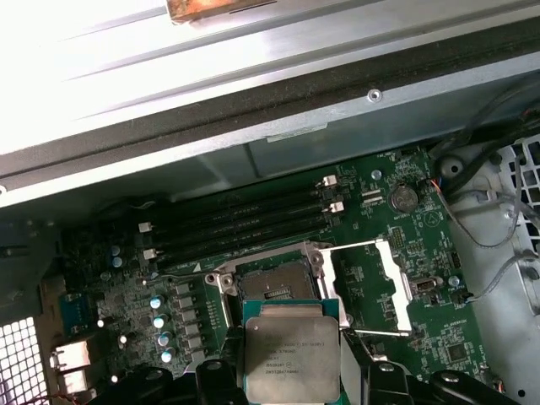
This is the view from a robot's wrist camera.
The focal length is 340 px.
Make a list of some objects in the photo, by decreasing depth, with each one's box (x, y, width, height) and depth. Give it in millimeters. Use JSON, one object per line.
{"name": "black cable", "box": [442, 118, 98, 78], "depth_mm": 272}
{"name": "black cable", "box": [467, 251, 71, 52], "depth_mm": 267}
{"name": "black RAM slot", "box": [155, 191, 165, 44], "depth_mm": 264}
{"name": "green motherboard", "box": [61, 148, 424, 233], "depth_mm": 264}
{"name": "black RAM slot", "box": [153, 202, 170, 49], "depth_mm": 262}
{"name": "black RAM slot", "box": [157, 214, 170, 55], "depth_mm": 260}
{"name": "cylindrical capacitor", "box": [97, 316, 17, 12], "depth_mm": 258}
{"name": "cylindrical capacitor", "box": [111, 256, 12, 12], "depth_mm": 257}
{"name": "cylindrical capacitor", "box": [149, 295, 16, 15], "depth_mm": 254}
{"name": "metal CPU socket bracket", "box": [205, 239, 207, 97], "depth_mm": 252}
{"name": "cylindrical capacitor", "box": [153, 314, 15, 15], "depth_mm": 252}
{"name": "cylindrical capacitor", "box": [161, 348, 15, 15], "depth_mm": 251}
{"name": "cylindrical capacitor", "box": [158, 332, 14, 15], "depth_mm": 250}
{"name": "cylindrical capacitor", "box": [118, 332, 17, 13], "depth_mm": 250}
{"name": "black cable", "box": [429, 72, 111, 87], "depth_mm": 217}

